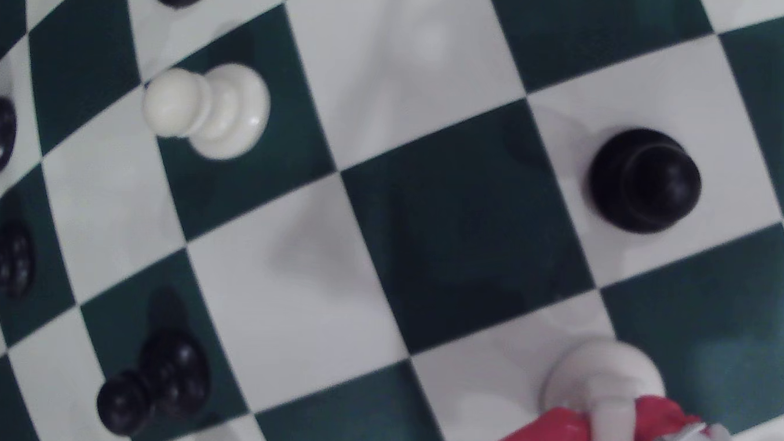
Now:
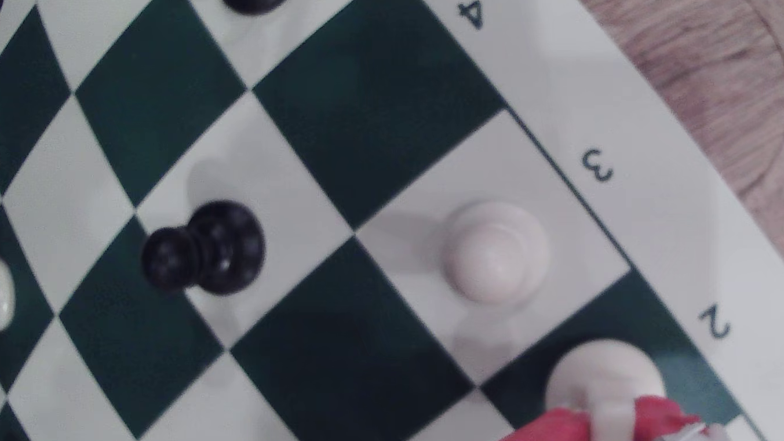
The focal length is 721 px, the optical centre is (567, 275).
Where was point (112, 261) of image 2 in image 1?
[470, 137]
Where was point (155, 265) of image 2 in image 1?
[669, 187]
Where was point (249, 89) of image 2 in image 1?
[717, 33]
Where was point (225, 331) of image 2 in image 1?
[607, 268]
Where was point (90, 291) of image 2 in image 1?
[417, 160]
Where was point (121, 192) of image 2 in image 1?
[514, 66]
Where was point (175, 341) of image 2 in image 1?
[533, 258]
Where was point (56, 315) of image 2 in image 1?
[339, 170]
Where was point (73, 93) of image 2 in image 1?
out of view
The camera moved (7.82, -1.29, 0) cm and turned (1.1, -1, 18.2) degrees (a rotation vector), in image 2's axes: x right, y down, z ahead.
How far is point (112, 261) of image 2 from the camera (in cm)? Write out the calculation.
In image 1: (470, 137)
Lens distortion: too large to triangulate
Depth by eye ≈ 12.7 cm
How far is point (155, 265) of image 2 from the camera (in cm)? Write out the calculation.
In image 1: (669, 187)
Lens distortion: too large to triangulate
Depth by eye ≈ 9.8 cm
